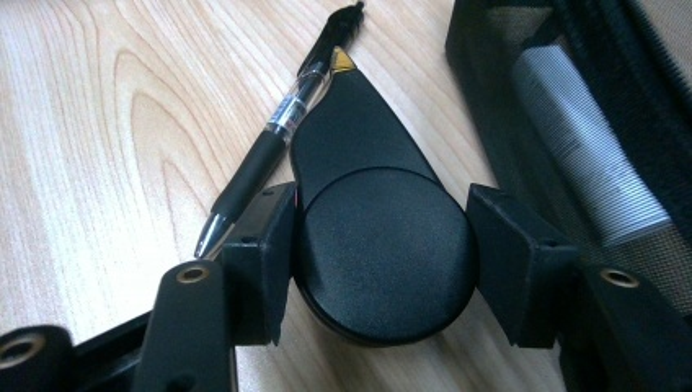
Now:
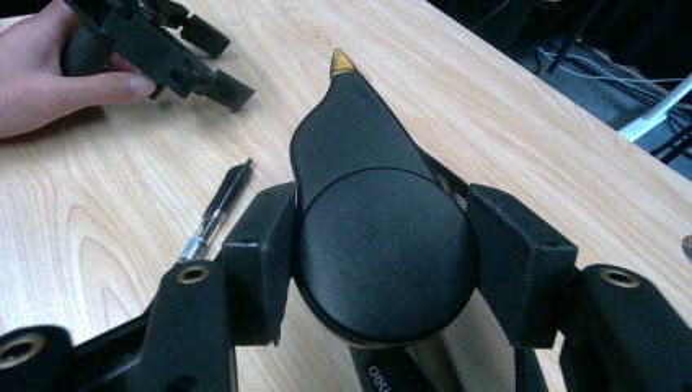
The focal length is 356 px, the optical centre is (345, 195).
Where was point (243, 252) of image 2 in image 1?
on the gripper
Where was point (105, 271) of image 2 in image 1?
[164, 138]
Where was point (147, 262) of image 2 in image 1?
[221, 130]
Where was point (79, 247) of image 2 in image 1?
[129, 103]
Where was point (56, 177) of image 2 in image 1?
[98, 12]
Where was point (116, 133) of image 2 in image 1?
out of view
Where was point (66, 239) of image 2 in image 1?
[112, 91]
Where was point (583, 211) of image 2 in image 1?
out of view
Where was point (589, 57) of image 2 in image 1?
out of view
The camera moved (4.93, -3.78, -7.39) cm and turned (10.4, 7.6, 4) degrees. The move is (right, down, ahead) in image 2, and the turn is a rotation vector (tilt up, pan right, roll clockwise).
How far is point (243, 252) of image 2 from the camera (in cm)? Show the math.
Same point in image 1: it moves with the camera, so can't triangulate
Depth ≈ 6.9 cm
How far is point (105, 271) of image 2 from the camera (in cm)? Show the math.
Same point in image 1: (164, 138)
Lens distortion: small
With the camera's turn undone = (164, 138) rotated by (-10.4, -7.6, -4) degrees = (100, 217)
Disparity in y = 217 - 271 = -54 px
Pixels from centre = 217 - 195 = 22 px
Depth = (focal length × move down - pixels from centre × move ahead) / disparity = (356 × (-3.78) - 22 × (-7.39)) / (-54) = (-1345.68 - (-162.58)) / (-54) = -1183.1 / (-54) = 21.9 cm
